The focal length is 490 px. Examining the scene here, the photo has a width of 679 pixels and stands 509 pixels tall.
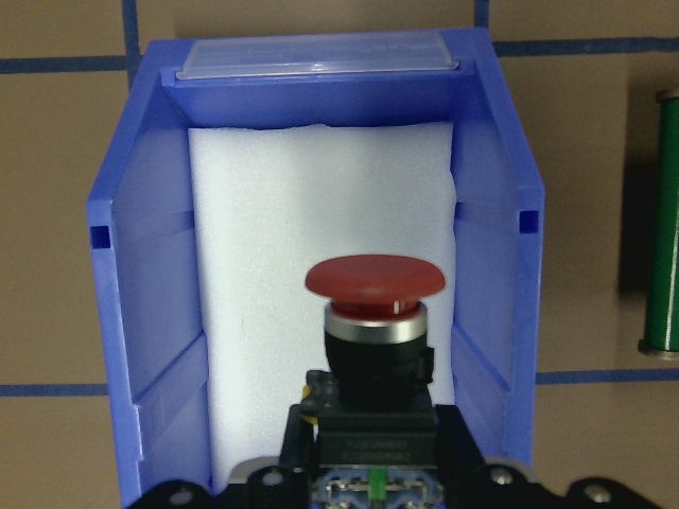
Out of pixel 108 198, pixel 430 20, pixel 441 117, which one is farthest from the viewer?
pixel 430 20

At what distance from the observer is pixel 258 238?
32.5 centimetres

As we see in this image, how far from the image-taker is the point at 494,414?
24.8 centimetres

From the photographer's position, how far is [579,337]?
36.8 centimetres

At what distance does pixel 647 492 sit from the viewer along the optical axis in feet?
1.274

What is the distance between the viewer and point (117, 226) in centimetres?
22.2

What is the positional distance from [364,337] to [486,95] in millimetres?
169

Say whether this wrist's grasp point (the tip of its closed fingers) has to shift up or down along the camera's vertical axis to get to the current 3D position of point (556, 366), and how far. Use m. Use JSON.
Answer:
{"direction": "down", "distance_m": 0.026}

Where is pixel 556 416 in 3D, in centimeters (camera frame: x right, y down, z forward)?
(16.5, 12.3, 37.8)

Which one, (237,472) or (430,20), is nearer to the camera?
(237,472)

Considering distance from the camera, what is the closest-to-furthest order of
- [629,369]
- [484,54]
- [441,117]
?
[484,54], [441,117], [629,369]

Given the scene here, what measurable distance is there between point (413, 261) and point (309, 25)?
23.8 cm

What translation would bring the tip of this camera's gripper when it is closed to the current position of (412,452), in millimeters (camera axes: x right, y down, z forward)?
(7, -4, -27)

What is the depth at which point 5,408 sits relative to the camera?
374 millimetres

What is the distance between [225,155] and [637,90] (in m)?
0.286

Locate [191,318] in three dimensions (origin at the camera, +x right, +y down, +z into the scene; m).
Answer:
(-0.096, 0.040, 0.314)

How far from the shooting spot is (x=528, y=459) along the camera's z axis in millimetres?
234

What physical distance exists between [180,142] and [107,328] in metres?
0.129

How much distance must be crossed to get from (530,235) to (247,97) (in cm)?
17.6

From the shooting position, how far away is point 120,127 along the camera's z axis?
0.811 feet

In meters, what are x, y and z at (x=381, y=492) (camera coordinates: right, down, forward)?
(0.011, 0.066, 0.136)

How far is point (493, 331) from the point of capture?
25.3cm

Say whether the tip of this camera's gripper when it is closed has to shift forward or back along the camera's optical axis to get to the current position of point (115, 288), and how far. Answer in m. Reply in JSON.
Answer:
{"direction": "forward", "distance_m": 0.061}

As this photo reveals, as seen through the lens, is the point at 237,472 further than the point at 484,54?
No

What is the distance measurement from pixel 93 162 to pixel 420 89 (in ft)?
0.759

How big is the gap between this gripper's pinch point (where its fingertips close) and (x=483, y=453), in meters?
0.136

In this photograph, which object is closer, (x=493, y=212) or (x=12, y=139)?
(x=493, y=212)
